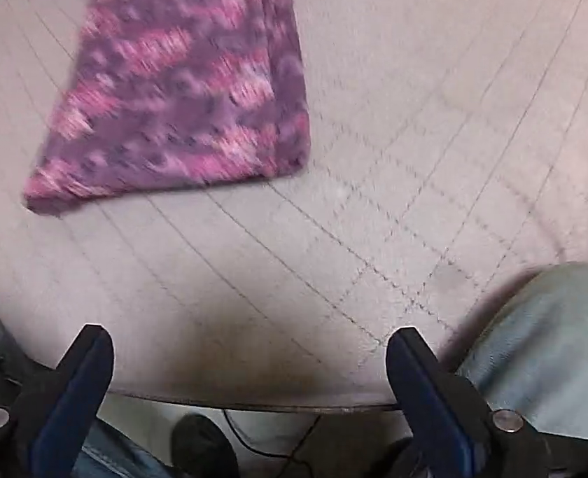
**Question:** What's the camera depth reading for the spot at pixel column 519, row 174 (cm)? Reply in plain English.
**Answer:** From the viewpoint of this photo, the spot at pixel column 519, row 174 is 27.7 cm away.

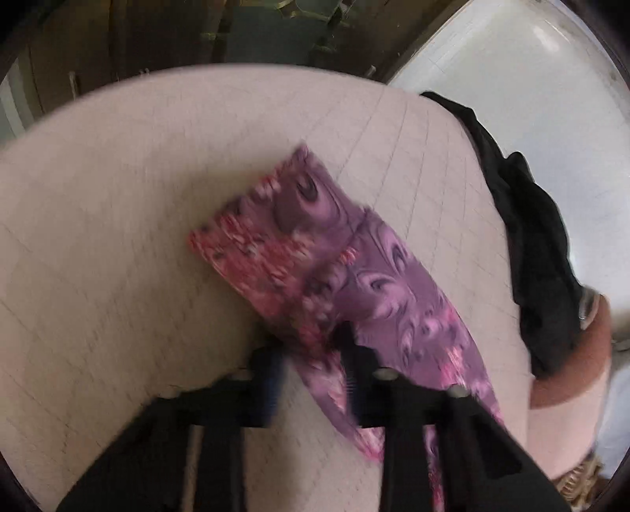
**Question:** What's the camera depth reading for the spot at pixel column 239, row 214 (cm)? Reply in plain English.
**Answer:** From the viewpoint of this photo, the spot at pixel column 239, row 214 is 12.2 cm away.

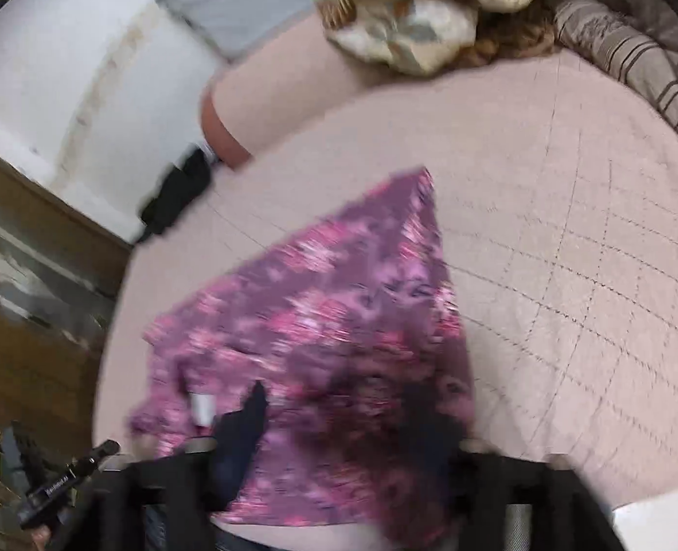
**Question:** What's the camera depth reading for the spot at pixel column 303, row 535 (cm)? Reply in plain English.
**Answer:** From the viewpoint of this photo, the spot at pixel column 303, row 535 is 18.6 cm away.

